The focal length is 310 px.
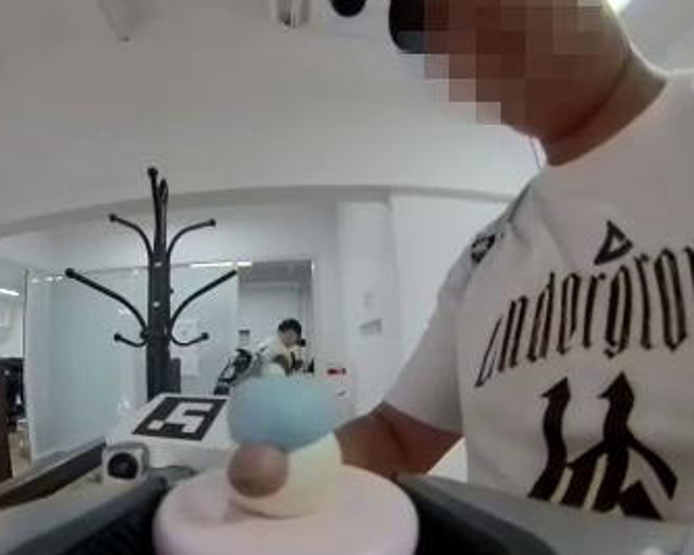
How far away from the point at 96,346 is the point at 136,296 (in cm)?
79.9

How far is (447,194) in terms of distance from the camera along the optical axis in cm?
181.2

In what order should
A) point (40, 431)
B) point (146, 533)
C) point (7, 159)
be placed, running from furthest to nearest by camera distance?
point (40, 431)
point (7, 159)
point (146, 533)

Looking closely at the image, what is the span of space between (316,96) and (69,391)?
405.1 centimetres

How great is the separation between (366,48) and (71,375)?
174.27 inches

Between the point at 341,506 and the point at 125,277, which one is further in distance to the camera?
the point at 125,277

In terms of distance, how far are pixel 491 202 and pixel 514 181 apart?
8.70 inches

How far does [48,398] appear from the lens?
249.2cm

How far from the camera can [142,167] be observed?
1523 mm

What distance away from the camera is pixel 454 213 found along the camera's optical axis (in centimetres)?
179.9

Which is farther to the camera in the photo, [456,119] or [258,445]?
[456,119]

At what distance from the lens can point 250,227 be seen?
3515mm

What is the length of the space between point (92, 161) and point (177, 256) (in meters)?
1.906

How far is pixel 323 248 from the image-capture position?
364.6cm

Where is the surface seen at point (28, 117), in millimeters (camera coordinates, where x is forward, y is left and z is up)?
(1476, 2193, 1316)

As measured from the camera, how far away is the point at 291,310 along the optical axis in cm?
457.7

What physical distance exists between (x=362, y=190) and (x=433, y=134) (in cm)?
61.0

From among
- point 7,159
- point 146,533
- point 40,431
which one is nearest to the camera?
point 146,533

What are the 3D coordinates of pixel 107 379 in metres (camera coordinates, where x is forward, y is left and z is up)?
(2.815, 2.762, -1.130)

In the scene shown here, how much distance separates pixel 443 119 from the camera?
76.22 inches

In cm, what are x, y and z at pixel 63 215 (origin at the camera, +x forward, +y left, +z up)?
(141.6, 165.8, 45.4)

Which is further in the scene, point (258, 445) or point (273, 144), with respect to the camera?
point (273, 144)

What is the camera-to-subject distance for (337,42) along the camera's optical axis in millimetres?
1972
